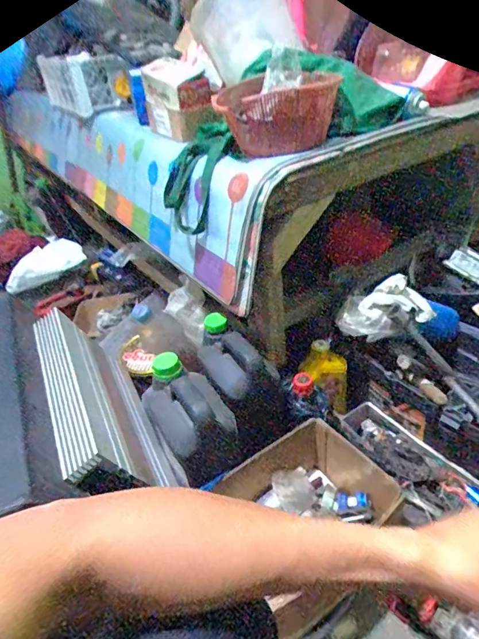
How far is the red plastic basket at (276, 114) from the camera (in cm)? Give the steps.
Edges: (210, 102), (337, 94)
Actual size ≈ 21.2 cm
Size in the image = √((337 − 210)² + (102 − 94)²) = 127 px
Focal length ≈ 430 px
Distance from the camera = focal length × actual size / size in the image = 430 × 21.2 / 127 = 71.8 cm
